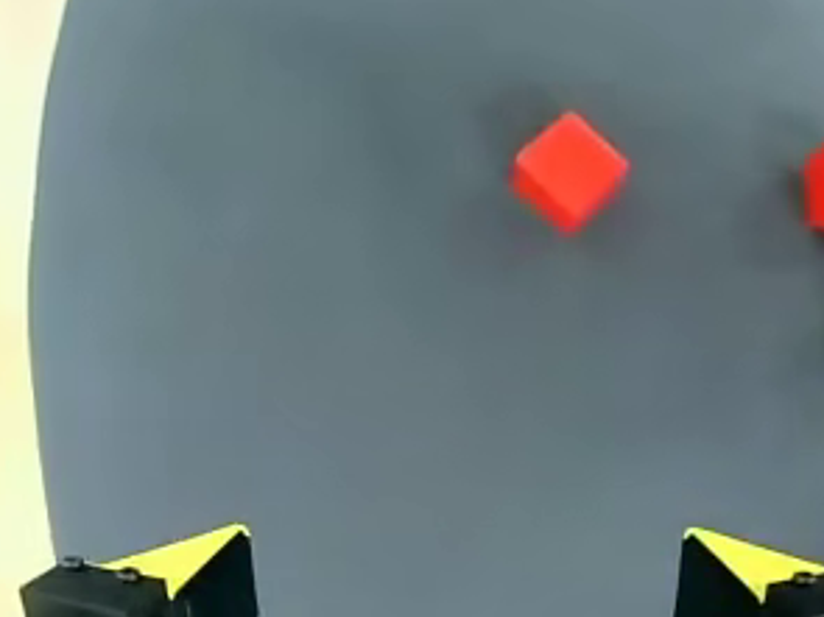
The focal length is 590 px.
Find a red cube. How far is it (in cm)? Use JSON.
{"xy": [574, 171], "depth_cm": 20.5}
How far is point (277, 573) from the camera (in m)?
0.221
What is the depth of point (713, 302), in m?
0.223
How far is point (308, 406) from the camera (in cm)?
23.0
